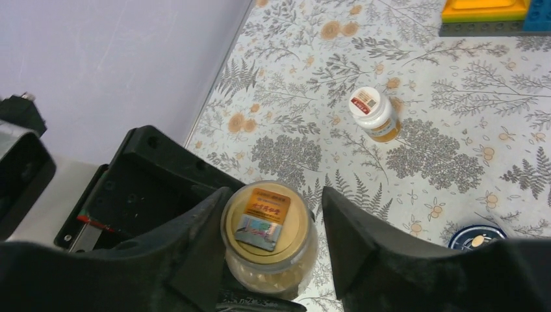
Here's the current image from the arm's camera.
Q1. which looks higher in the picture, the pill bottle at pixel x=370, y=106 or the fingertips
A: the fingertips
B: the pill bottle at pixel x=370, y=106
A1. B

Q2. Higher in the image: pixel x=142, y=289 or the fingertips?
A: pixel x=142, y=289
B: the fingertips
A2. B

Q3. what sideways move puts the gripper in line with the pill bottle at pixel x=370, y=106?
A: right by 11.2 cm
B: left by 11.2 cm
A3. A

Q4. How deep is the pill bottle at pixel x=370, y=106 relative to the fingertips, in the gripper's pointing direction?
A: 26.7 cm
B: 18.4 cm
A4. B

